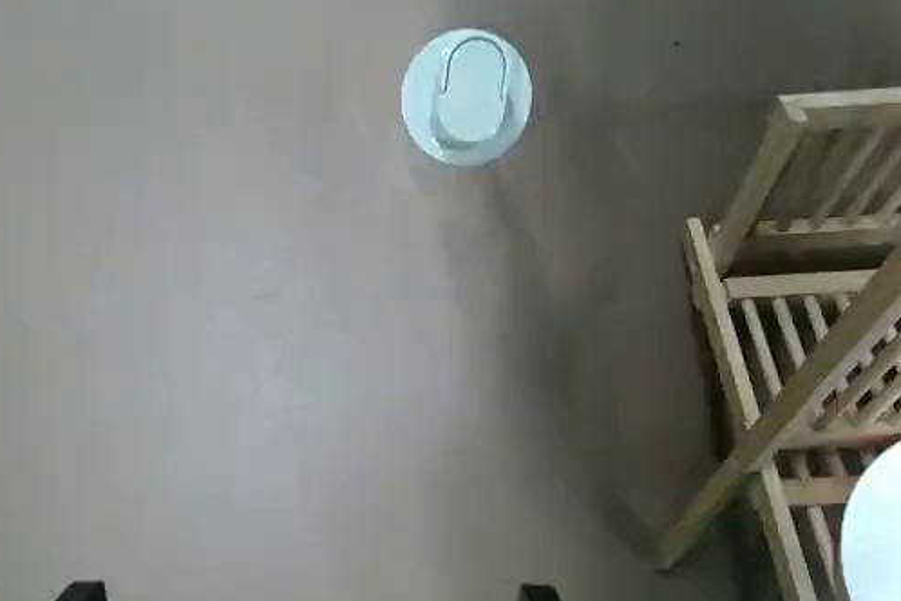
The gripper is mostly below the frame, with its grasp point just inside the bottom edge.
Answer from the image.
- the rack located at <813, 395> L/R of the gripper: Right
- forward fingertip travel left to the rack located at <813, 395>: 221 millimetres
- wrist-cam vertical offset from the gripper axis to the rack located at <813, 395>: 9 millimetres up
